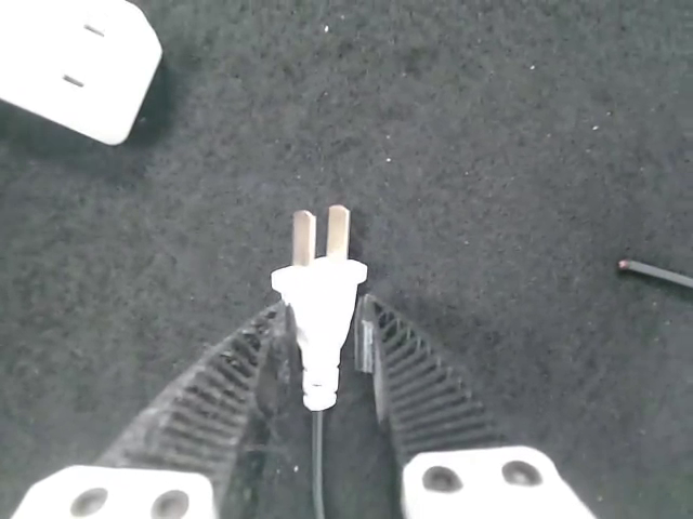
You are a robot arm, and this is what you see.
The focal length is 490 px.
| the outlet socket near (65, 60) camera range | 4 inches |
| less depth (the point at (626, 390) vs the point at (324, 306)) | the point at (324, 306) |
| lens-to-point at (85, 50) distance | 4 inches |
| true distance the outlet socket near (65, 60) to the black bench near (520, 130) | 4 inches |
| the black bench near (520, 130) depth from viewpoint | 5 inches |
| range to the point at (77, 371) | 5 inches |
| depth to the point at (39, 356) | 5 inches |
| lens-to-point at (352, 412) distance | 5 inches |
